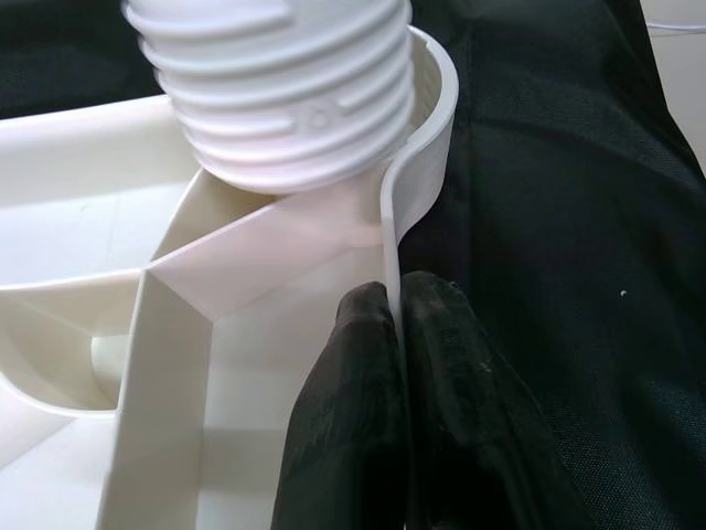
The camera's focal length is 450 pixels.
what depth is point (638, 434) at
4.1 inches
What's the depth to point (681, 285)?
4.6 inches
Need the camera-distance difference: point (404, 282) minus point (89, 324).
-2.6 inches
